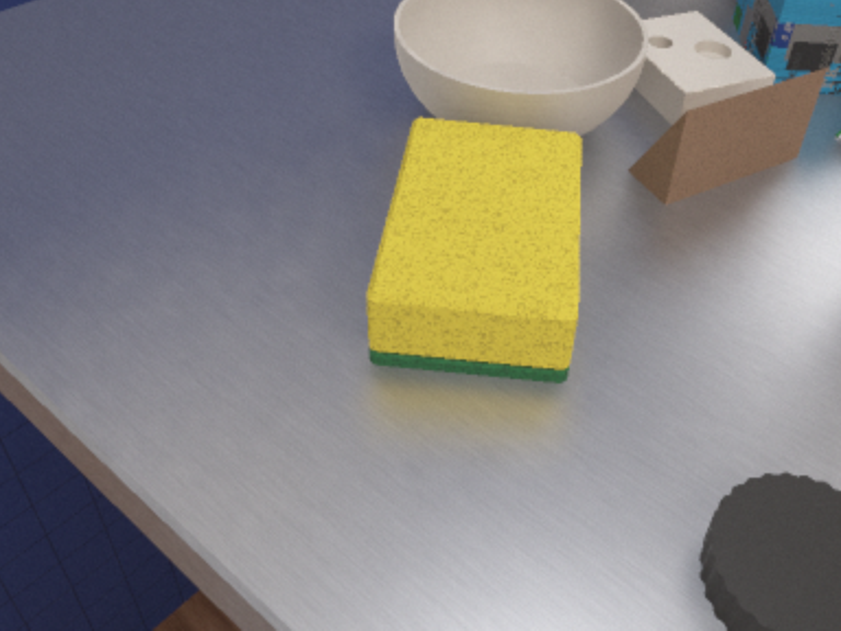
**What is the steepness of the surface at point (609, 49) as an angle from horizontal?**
about 65°

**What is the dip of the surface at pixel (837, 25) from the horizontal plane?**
about 90°

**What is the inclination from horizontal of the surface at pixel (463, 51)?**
about 48°

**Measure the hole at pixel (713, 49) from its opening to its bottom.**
about 0.6 centimetres

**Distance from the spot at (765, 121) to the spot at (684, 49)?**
about 7.5 centimetres

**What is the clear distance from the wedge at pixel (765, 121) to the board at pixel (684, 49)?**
about 1.1 centimetres

